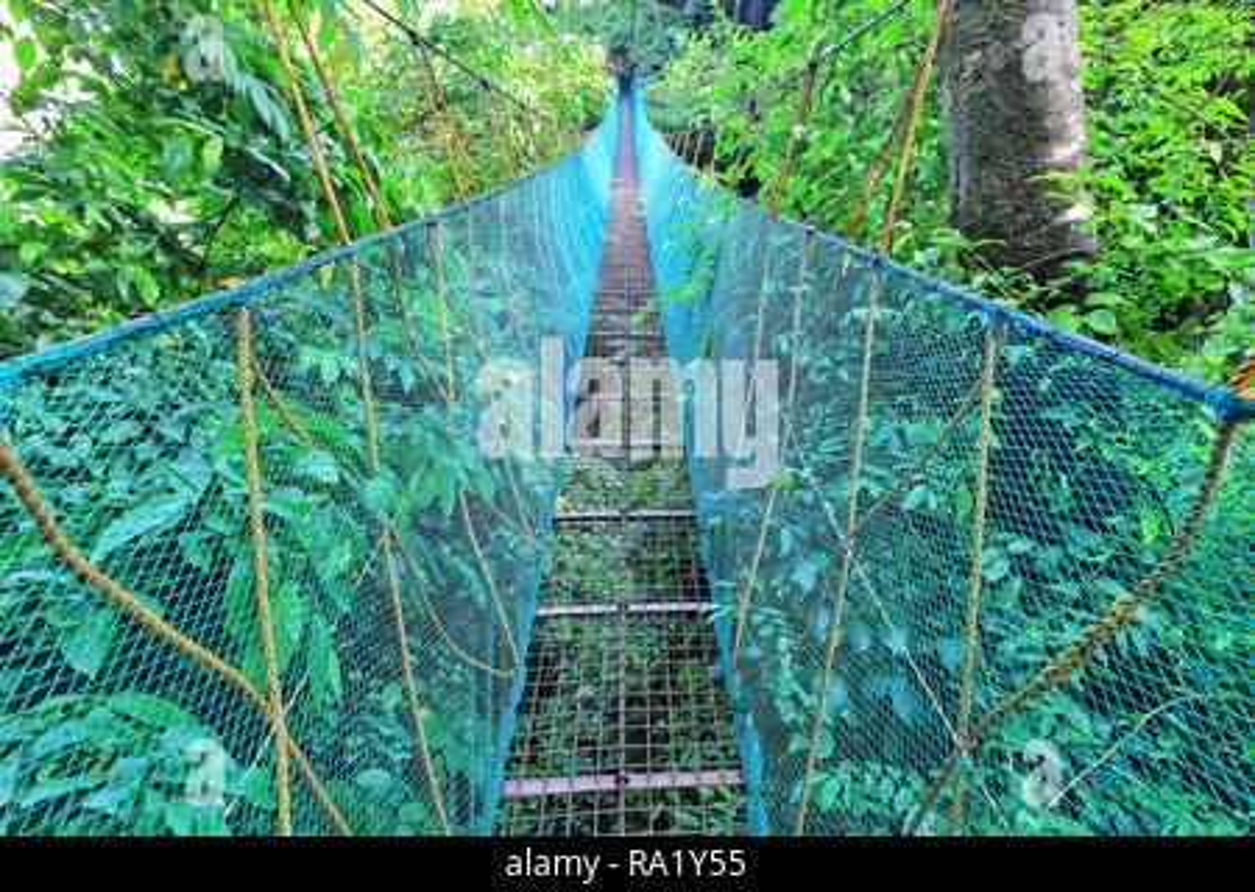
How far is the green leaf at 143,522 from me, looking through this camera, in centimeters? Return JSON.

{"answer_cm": 132.4}

